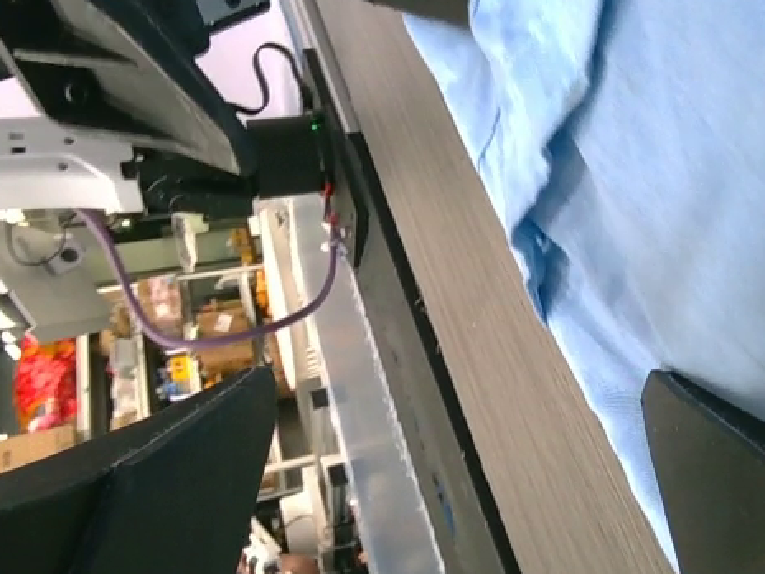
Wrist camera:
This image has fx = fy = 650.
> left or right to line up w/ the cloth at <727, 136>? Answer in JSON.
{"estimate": "right"}
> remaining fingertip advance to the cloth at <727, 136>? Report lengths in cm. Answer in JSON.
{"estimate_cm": 1.9}
